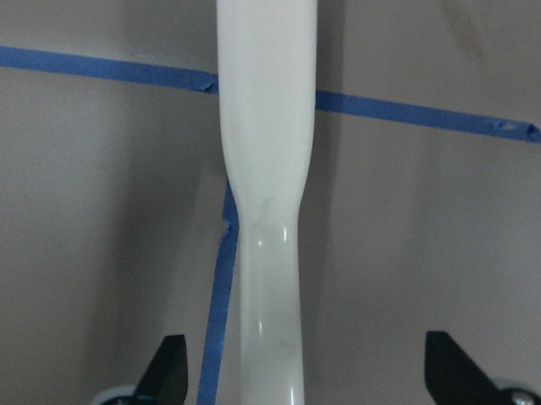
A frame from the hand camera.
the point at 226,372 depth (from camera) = 21.6 centimetres.
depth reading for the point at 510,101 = 20.8 centimetres.
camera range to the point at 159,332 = 21.2 centimetres.
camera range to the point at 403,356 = 21.9 centimetres.
